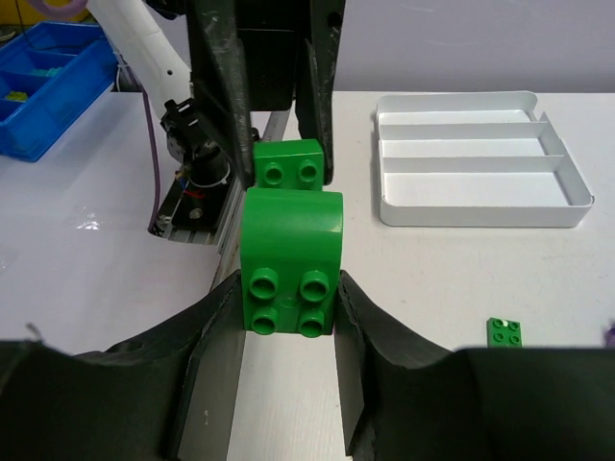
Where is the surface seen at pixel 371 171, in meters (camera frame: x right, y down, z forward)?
(0.100, -0.102, 0.594)

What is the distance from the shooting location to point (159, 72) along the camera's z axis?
0.453m

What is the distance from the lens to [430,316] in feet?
1.438

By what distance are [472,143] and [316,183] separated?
1.714 ft

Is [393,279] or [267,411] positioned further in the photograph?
[393,279]

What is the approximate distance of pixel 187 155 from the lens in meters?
0.507

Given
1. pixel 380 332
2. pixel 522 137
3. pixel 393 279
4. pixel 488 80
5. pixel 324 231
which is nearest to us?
pixel 380 332

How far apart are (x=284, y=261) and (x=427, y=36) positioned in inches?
27.80

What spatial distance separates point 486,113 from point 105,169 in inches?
26.51

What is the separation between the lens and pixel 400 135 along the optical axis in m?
0.622

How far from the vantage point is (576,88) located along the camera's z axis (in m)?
0.707

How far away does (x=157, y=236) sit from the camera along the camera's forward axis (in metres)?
0.544

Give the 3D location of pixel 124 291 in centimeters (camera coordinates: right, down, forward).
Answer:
(-24.0, 7.2, 49.0)

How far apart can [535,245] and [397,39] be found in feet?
1.457

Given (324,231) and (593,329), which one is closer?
(324,231)

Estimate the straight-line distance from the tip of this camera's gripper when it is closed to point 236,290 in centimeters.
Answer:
3.2

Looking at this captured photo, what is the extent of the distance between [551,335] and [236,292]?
16.66 inches

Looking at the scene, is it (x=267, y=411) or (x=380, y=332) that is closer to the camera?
(x=380, y=332)

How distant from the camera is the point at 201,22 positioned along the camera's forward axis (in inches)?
6.62

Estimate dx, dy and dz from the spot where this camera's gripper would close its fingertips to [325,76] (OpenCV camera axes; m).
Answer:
(0.015, -0.094, 0.032)

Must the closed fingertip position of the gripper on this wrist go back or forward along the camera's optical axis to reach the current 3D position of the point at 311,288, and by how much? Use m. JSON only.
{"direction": "back", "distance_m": 0.027}

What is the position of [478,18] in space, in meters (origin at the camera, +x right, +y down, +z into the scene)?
(0.293, -0.374, 0.640)

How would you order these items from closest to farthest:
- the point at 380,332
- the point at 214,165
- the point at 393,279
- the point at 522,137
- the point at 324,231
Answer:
the point at 380,332 < the point at 324,231 < the point at 393,279 < the point at 214,165 < the point at 522,137

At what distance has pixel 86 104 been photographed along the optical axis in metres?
0.763

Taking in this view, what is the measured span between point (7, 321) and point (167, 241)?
0.220 meters

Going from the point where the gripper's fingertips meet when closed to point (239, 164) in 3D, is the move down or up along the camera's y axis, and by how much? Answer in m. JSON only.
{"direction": "up", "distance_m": 0.049}

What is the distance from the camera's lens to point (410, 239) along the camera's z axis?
0.507 meters
